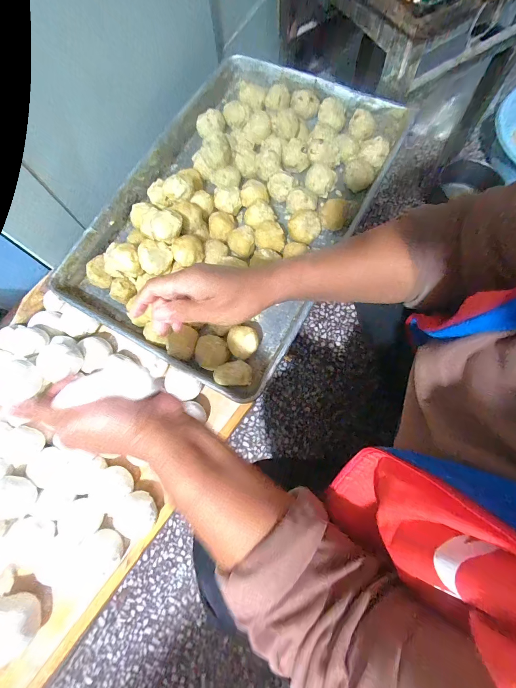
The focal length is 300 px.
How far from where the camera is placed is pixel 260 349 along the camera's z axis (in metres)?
0.475

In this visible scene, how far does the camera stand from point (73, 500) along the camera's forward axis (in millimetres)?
422

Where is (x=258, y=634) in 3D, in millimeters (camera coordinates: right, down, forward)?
(1, 200, 208)

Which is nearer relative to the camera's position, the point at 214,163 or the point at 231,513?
the point at 231,513

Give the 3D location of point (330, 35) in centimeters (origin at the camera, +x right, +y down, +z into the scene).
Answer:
(17.9, -75.9, 74.2)

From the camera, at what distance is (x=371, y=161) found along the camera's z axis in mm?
539

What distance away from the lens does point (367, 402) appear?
2.310ft

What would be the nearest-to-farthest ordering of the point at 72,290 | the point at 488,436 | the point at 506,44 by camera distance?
1. the point at 488,436
2. the point at 72,290
3. the point at 506,44

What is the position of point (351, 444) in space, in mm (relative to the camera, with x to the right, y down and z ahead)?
(215, 230, 691)

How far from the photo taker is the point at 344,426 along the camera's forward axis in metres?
0.701

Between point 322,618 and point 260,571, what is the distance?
0.170 feet

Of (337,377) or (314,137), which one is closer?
(314,137)

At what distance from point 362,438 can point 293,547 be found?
0.523m

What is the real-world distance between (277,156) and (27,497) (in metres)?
0.654

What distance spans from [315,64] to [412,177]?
43.6 cm

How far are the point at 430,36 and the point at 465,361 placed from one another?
1.908 feet

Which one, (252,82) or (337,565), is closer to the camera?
(337,565)

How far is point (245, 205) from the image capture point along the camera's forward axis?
53.8 centimetres

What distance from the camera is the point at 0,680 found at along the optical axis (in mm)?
382

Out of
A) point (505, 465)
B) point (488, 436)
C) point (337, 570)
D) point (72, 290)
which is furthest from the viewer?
point (72, 290)

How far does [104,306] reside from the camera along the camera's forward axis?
0.518 m

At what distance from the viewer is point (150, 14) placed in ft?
1.699

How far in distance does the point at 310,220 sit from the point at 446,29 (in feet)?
1.231
